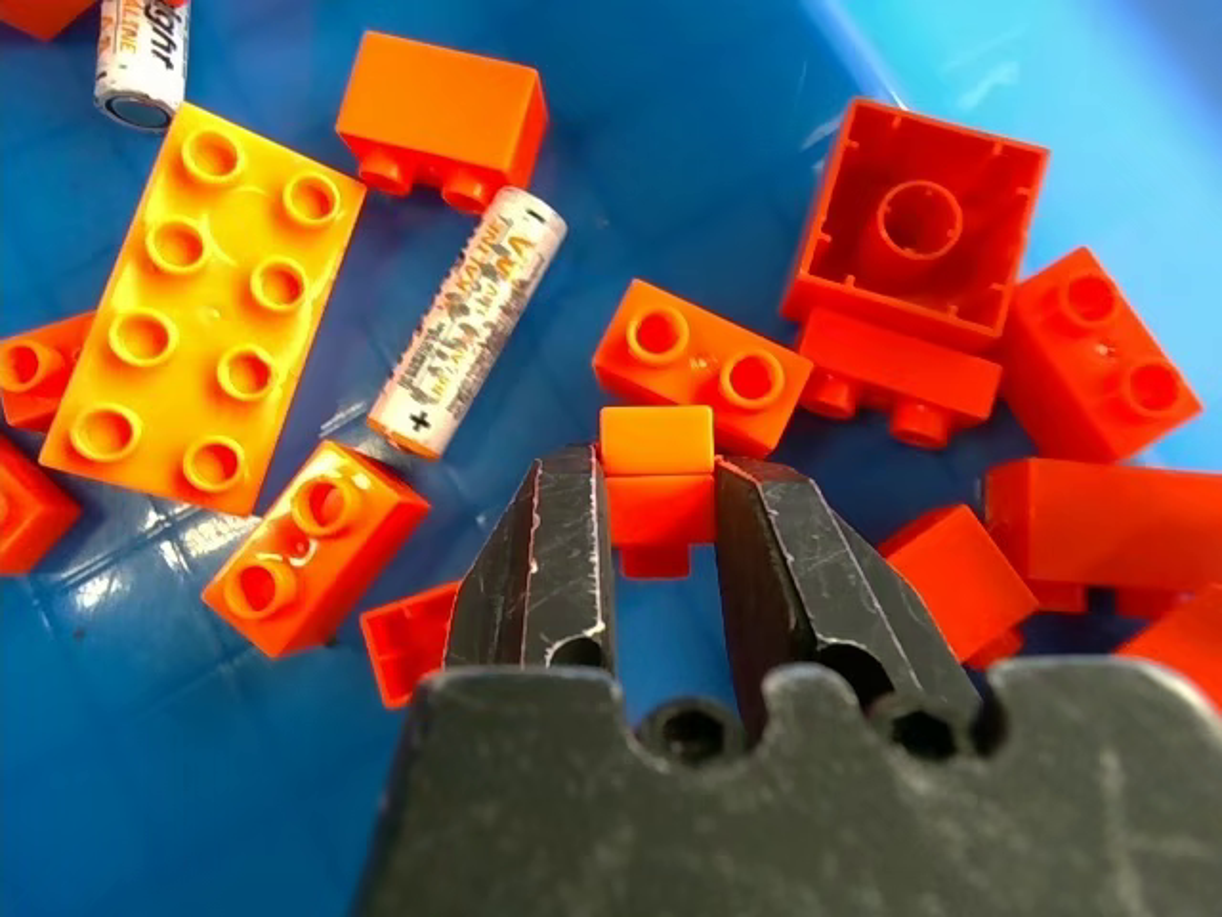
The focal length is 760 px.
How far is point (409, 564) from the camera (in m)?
0.13
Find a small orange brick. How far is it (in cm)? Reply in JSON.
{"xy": [653, 465], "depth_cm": 10.8}
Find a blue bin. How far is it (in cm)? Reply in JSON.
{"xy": [802, 79], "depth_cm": 13.6}
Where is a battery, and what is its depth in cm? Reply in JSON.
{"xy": [468, 321], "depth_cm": 12.5}
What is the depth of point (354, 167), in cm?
14.0
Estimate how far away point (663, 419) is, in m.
0.11
